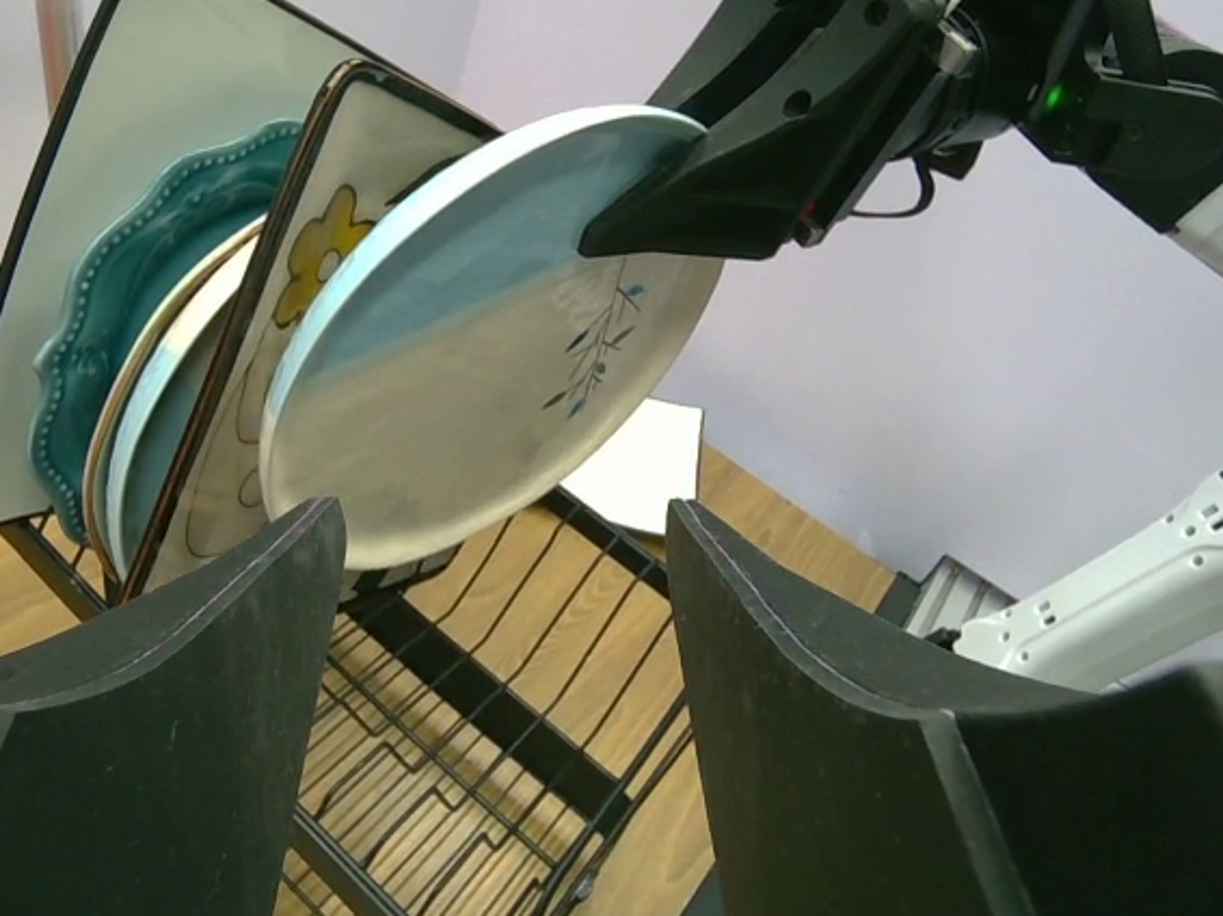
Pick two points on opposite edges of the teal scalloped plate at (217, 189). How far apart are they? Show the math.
Real size ≈ 13.2 cm
Opposite edges: (39, 480), (223, 144)
Size in pixels = √((223 − 39)² + (480 − 144)²) = 383 px
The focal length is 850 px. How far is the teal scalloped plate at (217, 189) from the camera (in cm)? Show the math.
Depth = focal length × real size / size in pixels = 850 × 13.2 / 383 = 29.3 cm
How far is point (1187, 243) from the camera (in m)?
0.347
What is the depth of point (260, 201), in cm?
32.1
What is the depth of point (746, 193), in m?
0.291
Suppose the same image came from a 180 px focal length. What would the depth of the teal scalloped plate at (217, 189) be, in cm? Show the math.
Depth = focal length × real size / size in pixels = 180 × 13.2 / 383 = 6.2 cm
